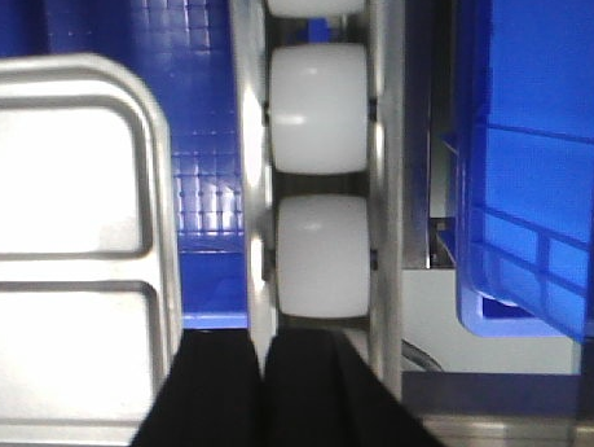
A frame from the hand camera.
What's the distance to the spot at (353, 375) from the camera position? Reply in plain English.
The camera is separated from the spot at (353, 375) by 9.3 centimetres.
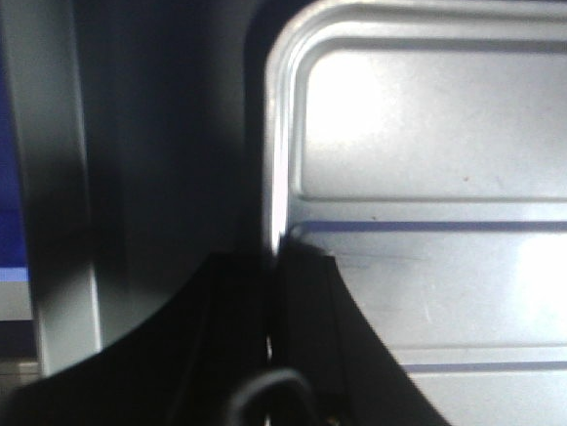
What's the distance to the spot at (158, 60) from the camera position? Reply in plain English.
The camera is separated from the spot at (158, 60) by 10.8 centimetres.
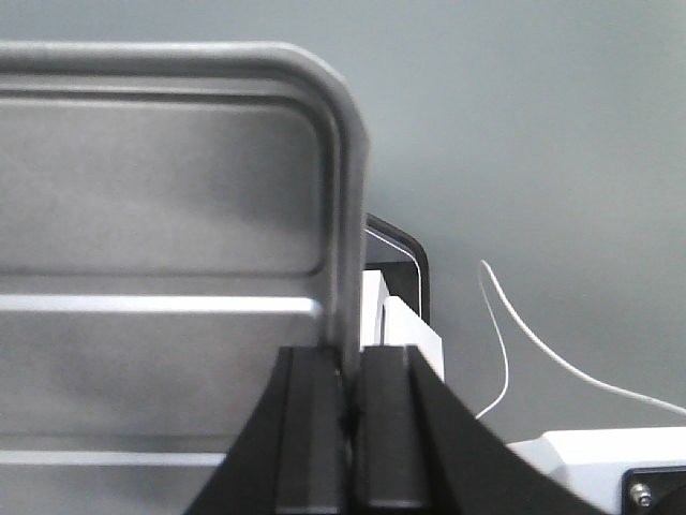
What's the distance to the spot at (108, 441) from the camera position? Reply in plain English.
The camera is separated from the spot at (108, 441) by 13.2 centimetres.
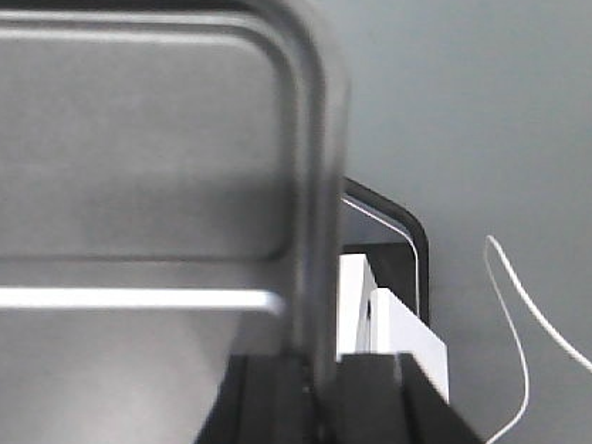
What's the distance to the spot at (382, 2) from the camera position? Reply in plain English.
The camera is separated from the spot at (382, 2) by 97.4 centimetres.
